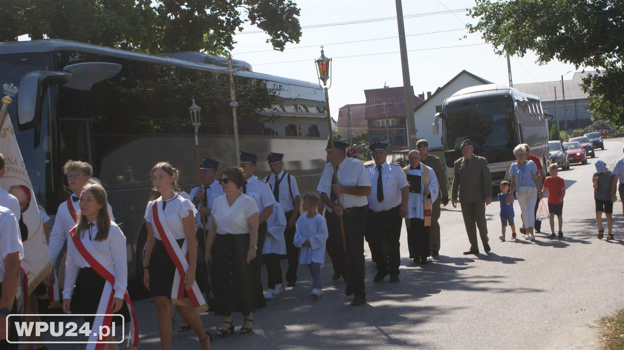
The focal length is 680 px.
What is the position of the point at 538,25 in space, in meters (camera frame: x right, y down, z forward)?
(4.97, -3.29, 14.90)

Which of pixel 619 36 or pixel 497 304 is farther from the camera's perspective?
pixel 619 36

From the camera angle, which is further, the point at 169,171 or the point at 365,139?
the point at 365,139

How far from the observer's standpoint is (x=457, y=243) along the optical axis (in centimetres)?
1262

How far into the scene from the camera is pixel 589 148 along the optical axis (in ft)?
163

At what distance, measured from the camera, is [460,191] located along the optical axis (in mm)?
11258

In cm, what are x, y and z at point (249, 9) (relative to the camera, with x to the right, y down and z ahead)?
(-171, -453, 1855)

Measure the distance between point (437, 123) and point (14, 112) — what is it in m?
16.9

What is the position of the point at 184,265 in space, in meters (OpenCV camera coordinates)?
(-1.08, 0.76, 5.75)

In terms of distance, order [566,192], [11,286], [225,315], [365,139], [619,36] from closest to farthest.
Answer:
[11,286], [225,315], [619,36], [566,192], [365,139]

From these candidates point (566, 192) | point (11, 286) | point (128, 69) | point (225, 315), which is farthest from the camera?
point (566, 192)

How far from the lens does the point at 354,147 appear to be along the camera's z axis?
9.50 metres

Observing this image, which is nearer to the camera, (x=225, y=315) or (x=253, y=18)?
(x=225, y=315)

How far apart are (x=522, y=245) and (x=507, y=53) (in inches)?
252

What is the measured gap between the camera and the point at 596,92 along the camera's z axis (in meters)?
16.0

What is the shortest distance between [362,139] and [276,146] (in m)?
65.5

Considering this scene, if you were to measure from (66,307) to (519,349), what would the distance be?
11.9ft

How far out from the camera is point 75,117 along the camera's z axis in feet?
28.1

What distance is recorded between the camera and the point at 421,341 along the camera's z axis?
19.9 ft

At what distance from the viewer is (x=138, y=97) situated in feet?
32.0

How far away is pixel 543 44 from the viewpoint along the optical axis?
50.1ft

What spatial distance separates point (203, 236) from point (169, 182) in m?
2.75

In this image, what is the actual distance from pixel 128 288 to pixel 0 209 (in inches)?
221
